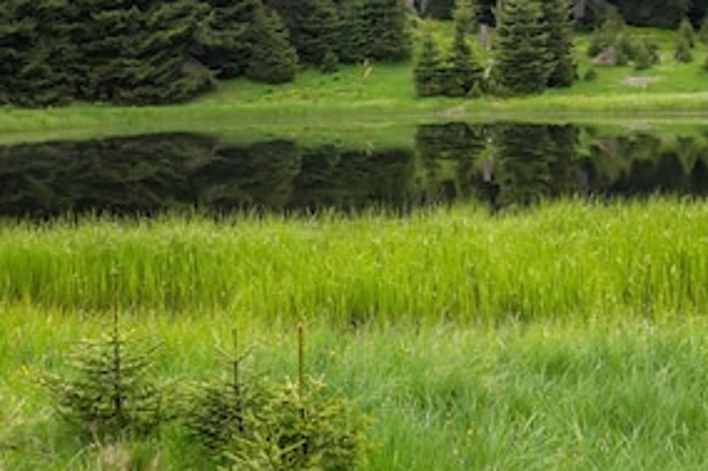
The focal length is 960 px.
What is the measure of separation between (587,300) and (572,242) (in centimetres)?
201

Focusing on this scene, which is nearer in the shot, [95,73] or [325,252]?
[325,252]

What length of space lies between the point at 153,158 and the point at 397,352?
2108 centimetres

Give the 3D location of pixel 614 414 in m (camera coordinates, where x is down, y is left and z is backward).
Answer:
(1.03, -1.52, -5.70)

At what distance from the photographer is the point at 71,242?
12016 mm

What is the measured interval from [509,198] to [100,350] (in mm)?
13380

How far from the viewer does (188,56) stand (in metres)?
45.1

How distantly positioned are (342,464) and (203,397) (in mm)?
864

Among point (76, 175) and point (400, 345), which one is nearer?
point (400, 345)

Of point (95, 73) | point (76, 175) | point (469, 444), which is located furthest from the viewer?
point (95, 73)

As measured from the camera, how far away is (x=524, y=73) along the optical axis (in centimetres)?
4340

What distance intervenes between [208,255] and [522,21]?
34.3 metres

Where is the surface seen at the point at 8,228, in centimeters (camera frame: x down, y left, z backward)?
(-13, 506, -1423)

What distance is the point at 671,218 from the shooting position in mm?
12900

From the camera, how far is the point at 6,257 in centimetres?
1149

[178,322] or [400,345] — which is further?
[178,322]

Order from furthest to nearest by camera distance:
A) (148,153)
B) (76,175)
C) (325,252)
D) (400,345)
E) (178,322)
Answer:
(148,153) > (76,175) > (325,252) > (178,322) > (400,345)

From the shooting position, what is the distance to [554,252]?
1090cm

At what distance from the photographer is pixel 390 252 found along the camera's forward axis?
36.6 ft

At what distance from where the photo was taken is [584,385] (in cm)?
613

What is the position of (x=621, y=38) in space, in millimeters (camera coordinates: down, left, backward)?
(-10079, -13743, -47910)

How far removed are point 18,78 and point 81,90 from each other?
2773mm

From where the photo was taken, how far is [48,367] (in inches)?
278
